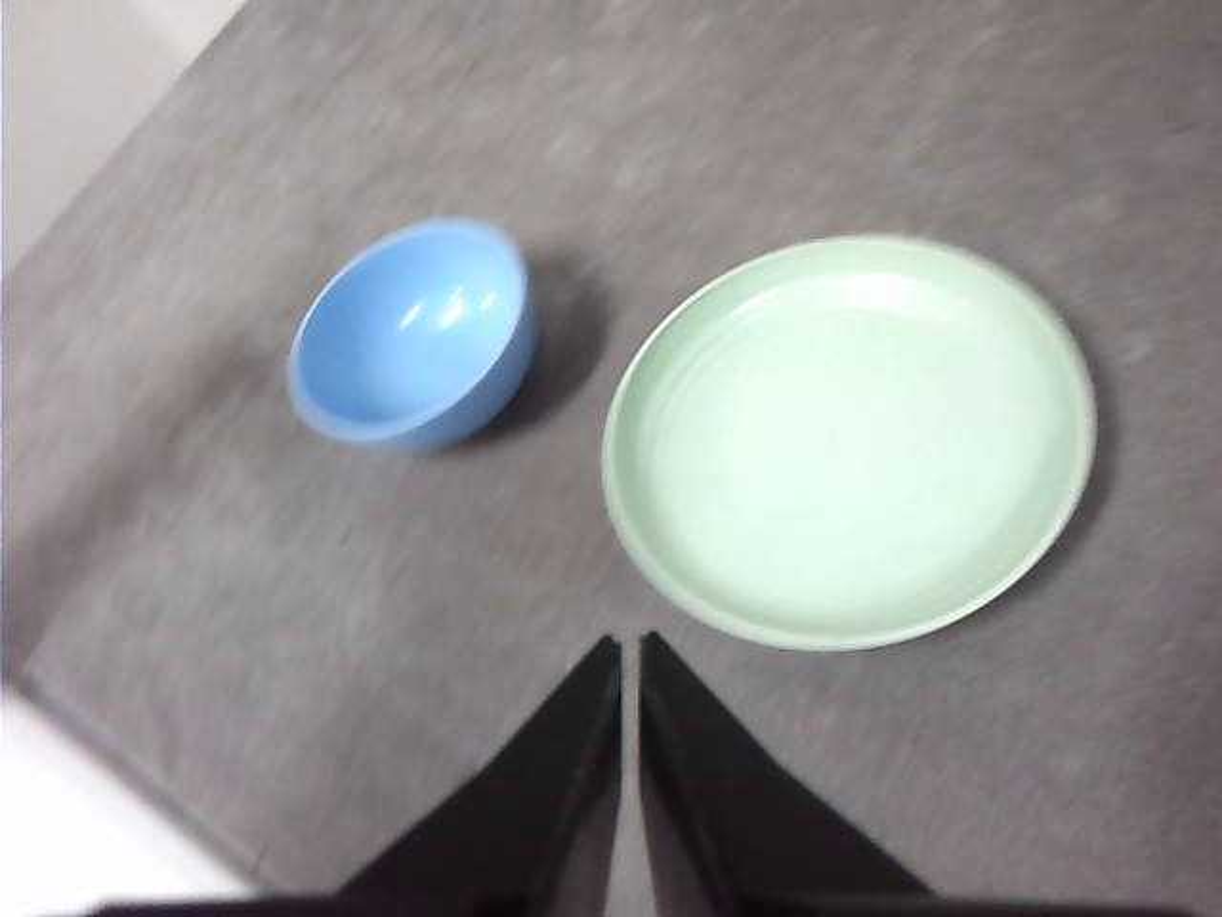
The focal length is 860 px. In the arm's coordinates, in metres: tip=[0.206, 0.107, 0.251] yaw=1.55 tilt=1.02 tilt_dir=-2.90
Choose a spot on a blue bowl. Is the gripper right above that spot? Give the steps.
Blue bowl: at (413, 344)
Going straight down, the gripper lands at: (874, 891)
Offset right in the picture ~ -0.214 m
Offset up in the picture ~ 0.288 m
Picture right, in the arm's axes = (cos(yaw), sin(yaw)) = (cos(1.55), sin(1.55)) = (0.021, 1.000)
Picture up, in the arm's axes = (-sin(yaw), cos(yaw)) = (-1.000, 0.021)
Move = offset right * picture right + offset up * picture up = -0.214 * (0.021, 1.000) + 0.288 * (-1.000, 0.021) = (-0.292, -0.208) m
New position = tip + move = (0.206, 0.107) + (-0.292, -0.208) = (-0.086, -0.101) m
Length of the move = sqrt((-0.292)**2 + (-0.208)**2) = 0.359 m
Lined up (within 0.02 m)? 0.359 >= 0.02, so no
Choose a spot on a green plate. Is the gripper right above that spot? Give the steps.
Green plate: at (850, 434)
Going straight down, the gripper lands at: (874, 891)
Offset right in the picture ~ 0.019 m (measured parallel to the ground, though from here the point appears left of the landing spot)
Offset up in the picture ~ 0.179 m
Picture right, in the arm's axes = (cos(yaw), sin(yaw)) = (cos(1.55), sin(1.55)) = (0.021, 1.000)
Picture up, in the arm's axes = (-sin(yaw), cos(yaw)) = (-1.000, 0.021)
Move = offset right * picture right + offset up * picture up = 0.019 * (0.021, 1.000) + 0.179 * (-1.000, 0.021) = (-0.179, 0.023) m
New position = tip + move = (0.206, 0.107) + (-0.179, 0.023) = (0.027, 0.130) m
Length of the move = sqrt((-0.179)**2 + 0.023**2) = 0.180 m
Lined up (within 0.02 m)? 0.180 >= 0.02, so no
